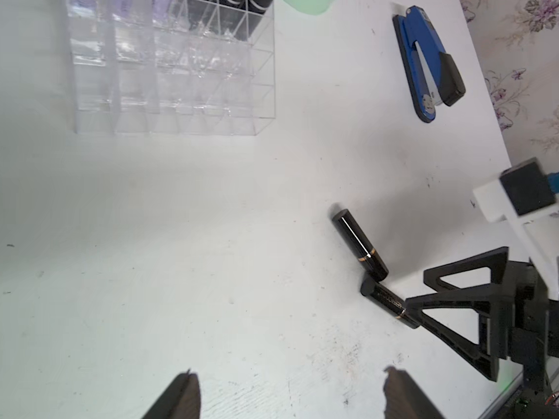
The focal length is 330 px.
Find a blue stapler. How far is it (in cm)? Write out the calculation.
Pixel: (436, 85)
Endpoints: (405, 15), (441, 102)
Size in pixels = sqrt((441 - 405)^2 + (102 - 15)^2) = 94 px
True size: about 13.6 cm
Distance = focal length * true size / size in pixels = 330 * 13.6 / 94 = 47.7 cm
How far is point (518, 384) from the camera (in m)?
0.466
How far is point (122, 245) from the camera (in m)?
0.234
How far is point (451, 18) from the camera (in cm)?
60.3
